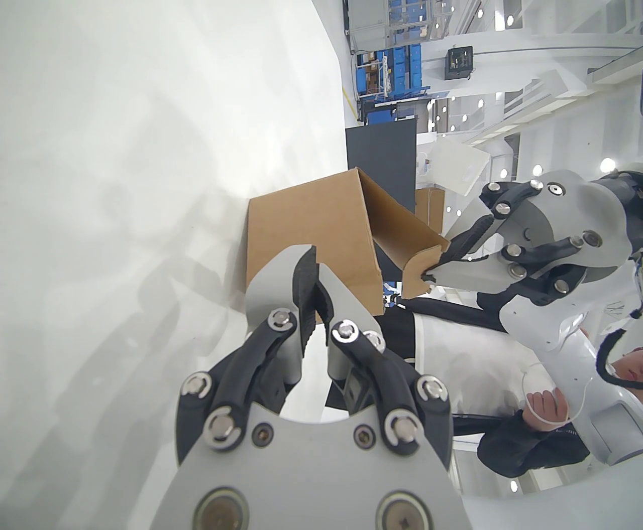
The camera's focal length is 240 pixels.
How far away does the carton @ (311,226) sit from the point where this was shot (feet)? Just the number.

0.5

Pixel (429,114) vs pixel (488,78), which is nearer the lens?

pixel (488,78)

Compute the depth of pixel (535,81) in camera coordinates. (in feet) Just the number.

15.6

